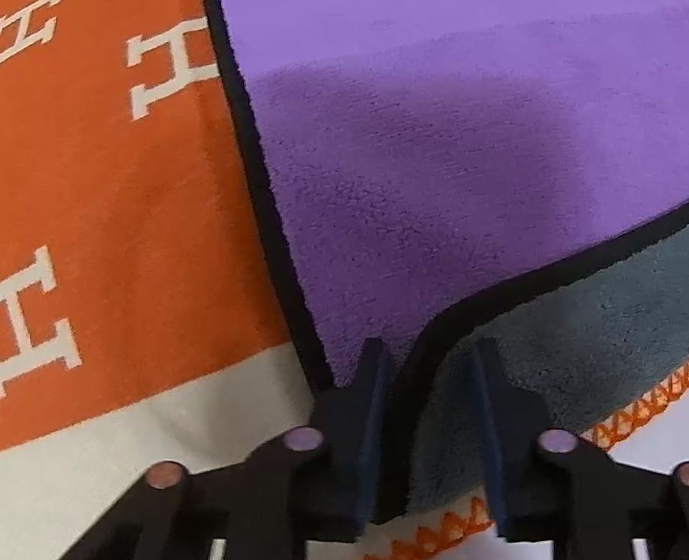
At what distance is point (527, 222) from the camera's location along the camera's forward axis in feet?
0.466

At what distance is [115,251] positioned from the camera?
0.470 ft

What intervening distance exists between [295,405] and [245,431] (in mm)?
18

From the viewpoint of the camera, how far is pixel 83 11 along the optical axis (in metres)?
0.168

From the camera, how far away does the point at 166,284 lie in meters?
0.141

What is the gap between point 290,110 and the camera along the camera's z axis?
150mm

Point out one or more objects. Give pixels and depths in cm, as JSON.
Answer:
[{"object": "purple towel", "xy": [463, 30], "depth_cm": 16.1}, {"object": "orange blanket", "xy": [51, 104], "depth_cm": 15.6}]

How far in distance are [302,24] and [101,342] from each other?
137 millimetres

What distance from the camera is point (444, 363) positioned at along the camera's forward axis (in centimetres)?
12.2

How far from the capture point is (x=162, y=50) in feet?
0.531

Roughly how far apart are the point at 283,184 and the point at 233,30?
0.238 feet

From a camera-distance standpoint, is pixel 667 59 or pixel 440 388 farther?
pixel 667 59

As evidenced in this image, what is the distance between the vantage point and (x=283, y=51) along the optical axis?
0.512 feet

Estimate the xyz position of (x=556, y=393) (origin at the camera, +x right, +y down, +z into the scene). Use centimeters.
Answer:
(6.3, 3.6, 12.6)

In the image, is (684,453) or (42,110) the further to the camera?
(42,110)

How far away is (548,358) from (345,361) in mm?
61

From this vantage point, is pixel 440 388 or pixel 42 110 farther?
pixel 42 110

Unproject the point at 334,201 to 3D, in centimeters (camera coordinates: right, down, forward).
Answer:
(-0.3, -2.4, 14.3)
